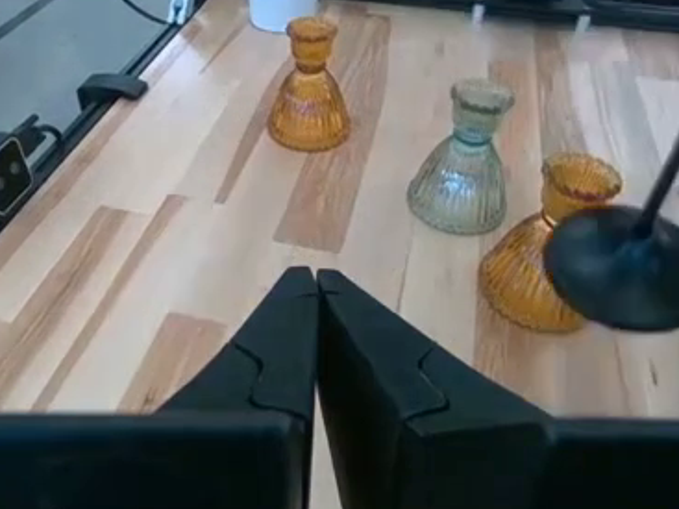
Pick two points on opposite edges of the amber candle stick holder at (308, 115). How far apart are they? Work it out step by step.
True size ≈ 10.0 cm
Opposite edges: (309, 17), (309, 150)
Size in the image = 150 − 17 = 133 px
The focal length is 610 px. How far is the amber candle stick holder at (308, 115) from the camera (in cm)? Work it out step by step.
Distance = focal length × true size ÷ size in the image = 610 × 10.0 ÷ 133 = 45.9 cm
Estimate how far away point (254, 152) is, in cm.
47.3
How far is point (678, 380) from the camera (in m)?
0.315
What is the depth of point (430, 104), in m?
0.521
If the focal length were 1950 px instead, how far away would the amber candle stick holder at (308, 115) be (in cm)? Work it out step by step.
Distance = focal length × true size ÷ size in the image = 1950 × 10.0 ÷ 133 = 146.6 cm
